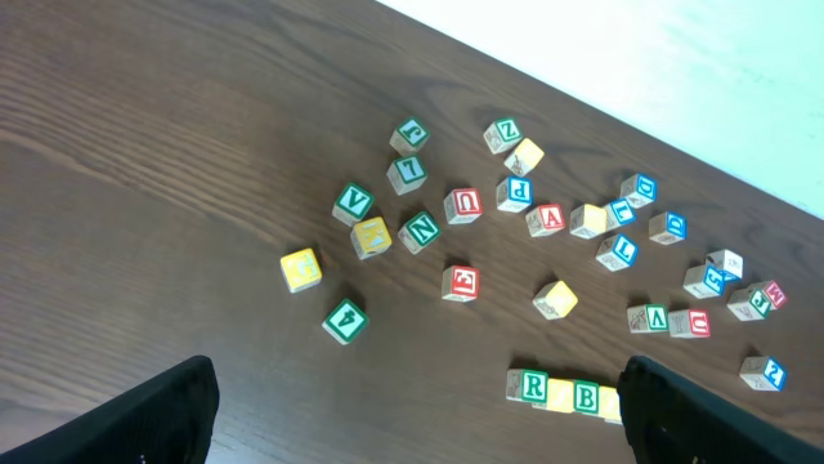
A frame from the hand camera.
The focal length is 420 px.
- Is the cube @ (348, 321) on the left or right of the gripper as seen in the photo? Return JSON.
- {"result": "left"}
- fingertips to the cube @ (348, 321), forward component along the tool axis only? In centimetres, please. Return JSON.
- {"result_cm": 23.7}
